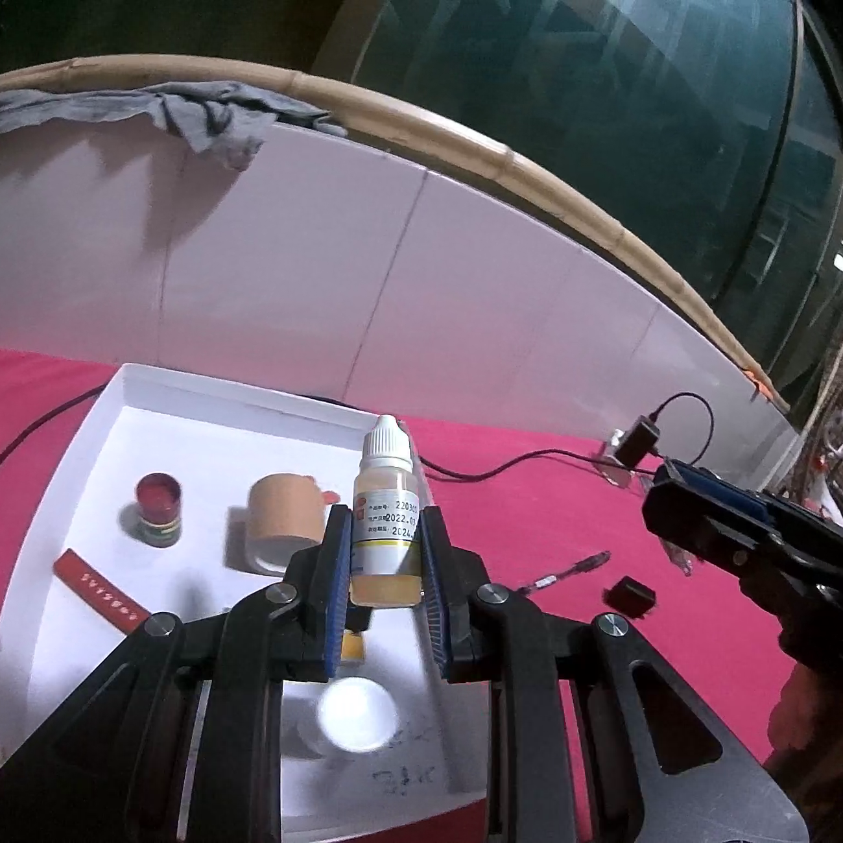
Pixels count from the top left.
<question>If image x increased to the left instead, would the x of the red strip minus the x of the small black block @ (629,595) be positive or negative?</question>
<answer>positive</answer>
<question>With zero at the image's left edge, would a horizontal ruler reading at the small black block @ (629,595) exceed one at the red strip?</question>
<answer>yes</answer>
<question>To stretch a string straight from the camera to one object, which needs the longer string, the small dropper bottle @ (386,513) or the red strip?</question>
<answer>the red strip</answer>
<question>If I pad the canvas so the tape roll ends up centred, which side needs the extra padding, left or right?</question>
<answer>left</answer>
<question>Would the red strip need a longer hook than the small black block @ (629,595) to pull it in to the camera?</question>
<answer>no</answer>
